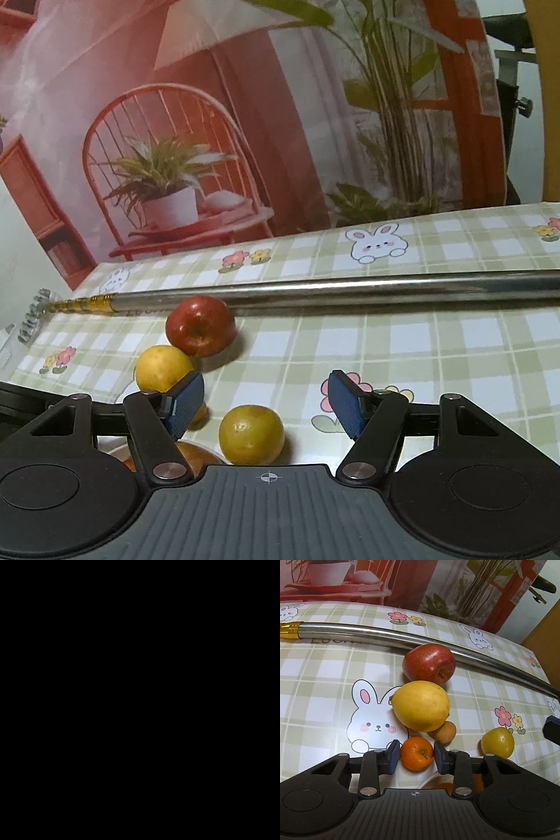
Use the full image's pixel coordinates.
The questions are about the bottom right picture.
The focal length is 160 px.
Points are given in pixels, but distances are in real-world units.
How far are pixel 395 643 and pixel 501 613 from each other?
0.554 metres

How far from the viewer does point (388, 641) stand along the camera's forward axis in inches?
8.77

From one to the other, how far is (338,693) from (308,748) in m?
0.072

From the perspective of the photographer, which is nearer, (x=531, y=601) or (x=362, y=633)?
(x=362, y=633)

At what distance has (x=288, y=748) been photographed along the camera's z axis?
0.120 meters

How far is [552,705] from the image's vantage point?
1.104 feet

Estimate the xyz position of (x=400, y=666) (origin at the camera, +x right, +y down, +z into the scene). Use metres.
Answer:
(-0.027, -0.047, 0.224)

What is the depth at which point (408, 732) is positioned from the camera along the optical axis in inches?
7.03

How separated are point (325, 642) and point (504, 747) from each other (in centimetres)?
28.2

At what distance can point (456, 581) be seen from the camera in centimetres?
41.4

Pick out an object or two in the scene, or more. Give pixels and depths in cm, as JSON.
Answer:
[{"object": "long steel pole", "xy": [397, 635], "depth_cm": 22.3}, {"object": "large yellow fruit", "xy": [421, 706], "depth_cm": 15.4}, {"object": "white-rimmed bowl", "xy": [429, 779], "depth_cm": 13.5}, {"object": "yellow-green citrus", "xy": [497, 742], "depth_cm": 17.0}, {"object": "small tan fruit", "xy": [446, 732], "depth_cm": 17.3}, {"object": "red apple", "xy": [429, 664], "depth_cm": 17.9}]

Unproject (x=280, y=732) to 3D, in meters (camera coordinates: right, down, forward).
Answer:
(-0.152, 0.034, 0.124)

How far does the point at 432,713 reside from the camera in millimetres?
156

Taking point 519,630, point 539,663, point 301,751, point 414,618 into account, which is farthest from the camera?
point 519,630

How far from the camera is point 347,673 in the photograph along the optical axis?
19.0 centimetres

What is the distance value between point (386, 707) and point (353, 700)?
0.132ft

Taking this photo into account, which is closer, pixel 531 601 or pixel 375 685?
pixel 375 685

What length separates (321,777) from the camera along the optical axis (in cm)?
6.1
